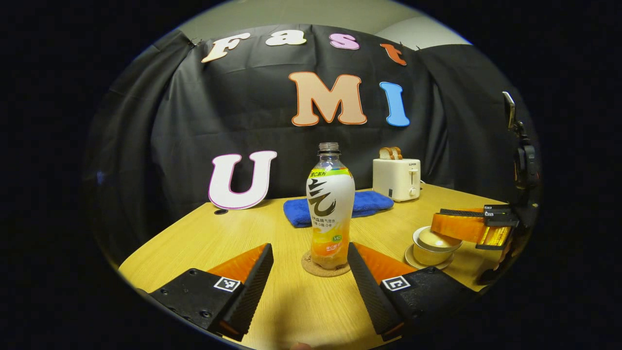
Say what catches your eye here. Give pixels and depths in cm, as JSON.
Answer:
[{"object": "saucer", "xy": [413, 260], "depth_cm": 16.1}, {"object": "wooden table", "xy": [203, 238], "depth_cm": 27.8}, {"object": "round cork coaster", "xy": [323, 272], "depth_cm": 18.9}]

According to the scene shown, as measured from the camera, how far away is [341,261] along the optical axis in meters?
0.192

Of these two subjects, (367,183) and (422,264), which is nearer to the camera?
(422,264)

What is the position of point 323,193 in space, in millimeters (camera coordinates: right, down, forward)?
(15, 19, 171)

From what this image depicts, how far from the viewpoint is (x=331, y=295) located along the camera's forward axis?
0.467 feet

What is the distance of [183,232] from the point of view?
291 mm

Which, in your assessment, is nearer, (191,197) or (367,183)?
(191,197)

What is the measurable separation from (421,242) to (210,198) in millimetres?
653

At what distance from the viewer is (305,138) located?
2.126 ft

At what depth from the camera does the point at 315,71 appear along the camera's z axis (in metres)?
0.596

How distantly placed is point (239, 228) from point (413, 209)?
50.4cm

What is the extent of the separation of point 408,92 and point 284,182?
96.2 cm

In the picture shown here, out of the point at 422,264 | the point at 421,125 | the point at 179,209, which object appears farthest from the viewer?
the point at 421,125

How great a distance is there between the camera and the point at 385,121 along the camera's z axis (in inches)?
27.15

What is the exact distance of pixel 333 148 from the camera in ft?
0.607

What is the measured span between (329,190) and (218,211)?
1.572 ft

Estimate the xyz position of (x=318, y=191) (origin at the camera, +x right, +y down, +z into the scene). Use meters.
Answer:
(0.009, 0.017, 0.175)

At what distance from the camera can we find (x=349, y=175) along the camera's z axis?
0.584 ft
